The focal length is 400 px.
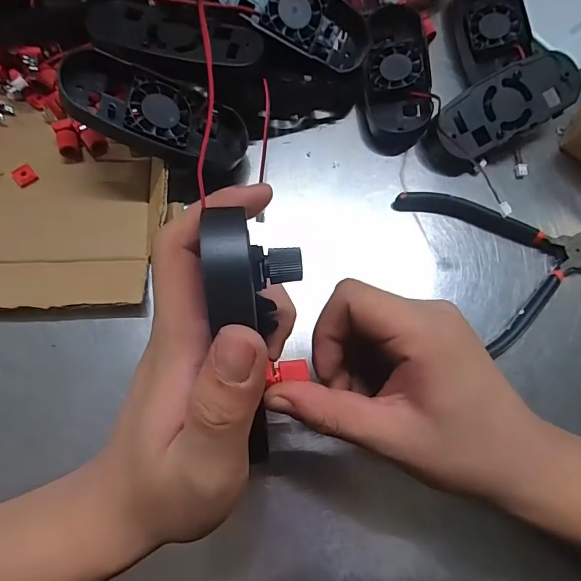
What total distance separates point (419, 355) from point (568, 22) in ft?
1.18

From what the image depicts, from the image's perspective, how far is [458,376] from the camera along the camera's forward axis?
0.17 meters

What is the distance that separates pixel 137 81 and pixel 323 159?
13.6 cm

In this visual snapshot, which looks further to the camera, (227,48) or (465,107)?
(465,107)

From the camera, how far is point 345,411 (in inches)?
6.87

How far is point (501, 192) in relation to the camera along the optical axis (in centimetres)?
30.9

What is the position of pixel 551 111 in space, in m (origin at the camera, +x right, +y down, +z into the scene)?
(0.192, -0.132, 0.306)

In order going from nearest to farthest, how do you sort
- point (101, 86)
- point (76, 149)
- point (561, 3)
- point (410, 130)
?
point (101, 86) < point (76, 149) < point (410, 130) < point (561, 3)

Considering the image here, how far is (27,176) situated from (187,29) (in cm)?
15.0

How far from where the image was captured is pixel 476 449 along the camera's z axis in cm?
17.4

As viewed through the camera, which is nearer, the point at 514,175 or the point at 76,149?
the point at 76,149

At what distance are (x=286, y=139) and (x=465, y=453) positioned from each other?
242 millimetres

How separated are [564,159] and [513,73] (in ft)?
0.25

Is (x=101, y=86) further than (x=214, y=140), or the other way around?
(x=214, y=140)

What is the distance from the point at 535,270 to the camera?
28.7 cm

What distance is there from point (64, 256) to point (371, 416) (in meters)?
0.21

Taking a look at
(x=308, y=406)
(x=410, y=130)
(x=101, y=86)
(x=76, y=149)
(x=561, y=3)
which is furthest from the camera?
(x=561, y=3)

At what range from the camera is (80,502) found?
0.17 m

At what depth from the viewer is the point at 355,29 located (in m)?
0.30

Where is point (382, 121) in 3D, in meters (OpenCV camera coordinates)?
(0.070, -0.129, 0.312)

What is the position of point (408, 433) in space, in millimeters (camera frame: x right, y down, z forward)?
(51, 62, 173)

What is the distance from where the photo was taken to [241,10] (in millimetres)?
280

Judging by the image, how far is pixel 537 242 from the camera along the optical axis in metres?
0.29
